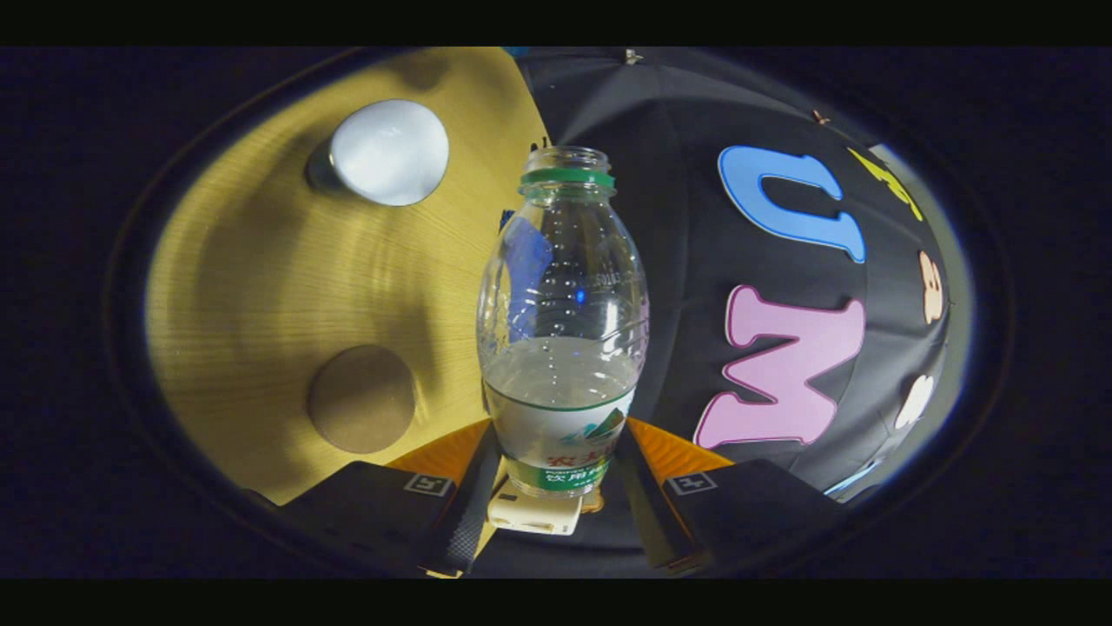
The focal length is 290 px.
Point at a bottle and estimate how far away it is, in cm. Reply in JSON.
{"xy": [561, 327], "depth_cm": 8.8}
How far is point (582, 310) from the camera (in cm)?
8.6
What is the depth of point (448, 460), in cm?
10.0
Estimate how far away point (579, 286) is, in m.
0.085
